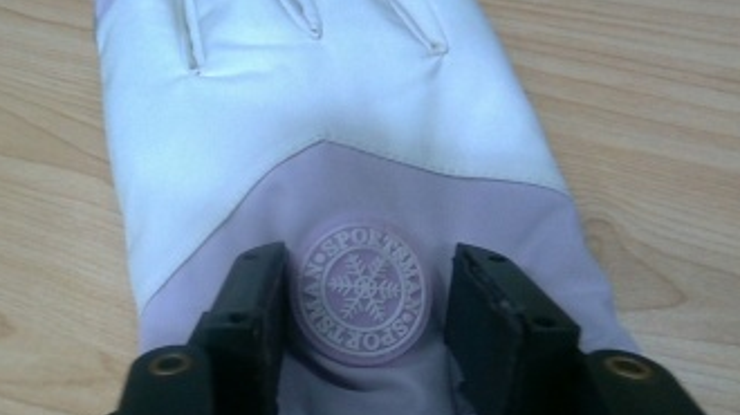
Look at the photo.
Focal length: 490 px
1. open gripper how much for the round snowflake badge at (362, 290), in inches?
About 1.0 in
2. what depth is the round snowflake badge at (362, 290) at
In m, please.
About 0.095 m
